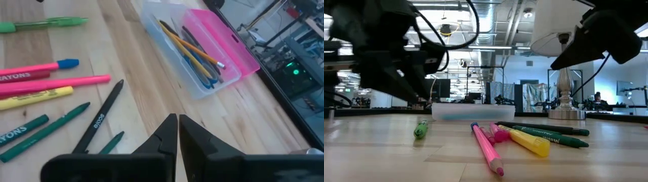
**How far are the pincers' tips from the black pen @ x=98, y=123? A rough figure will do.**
It's 4 inches.

